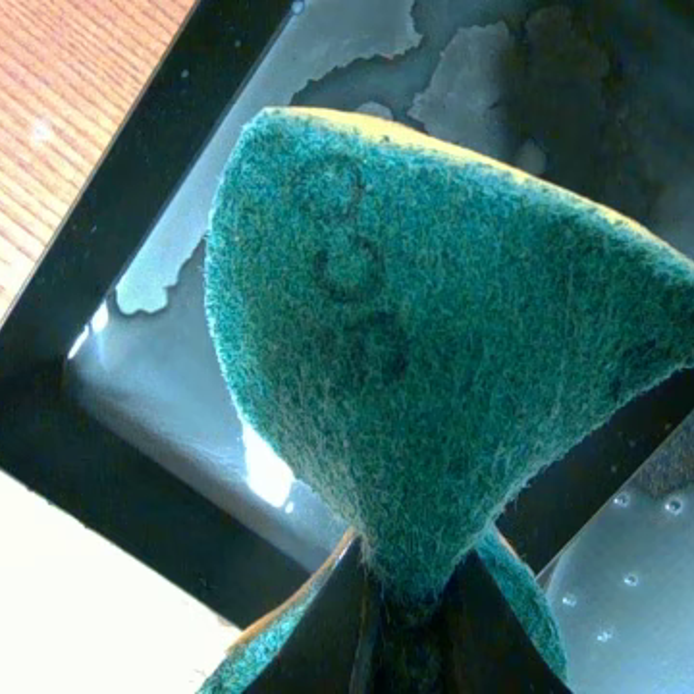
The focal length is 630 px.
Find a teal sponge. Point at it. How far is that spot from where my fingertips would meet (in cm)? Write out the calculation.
Where the fingertips would meet: at (403, 569), depth ≈ 9.5 cm
Teal sponge: at (450, 309), depth ≈ 6.8 cm
Forward = object depth − fingertip depth = 6.8 − 9.5 = -2.7 cm
Right of the fingertips ≈ 0.5 cm
Down from the fingertips ≈ -3.8 cm
Total distance = √(forward² + right² + down²) = √((-2.7)² + 0.5² + (-3.8)²) = 4.7 cm
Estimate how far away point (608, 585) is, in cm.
24.6
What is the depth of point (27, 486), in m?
0.20
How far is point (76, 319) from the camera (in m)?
0.22
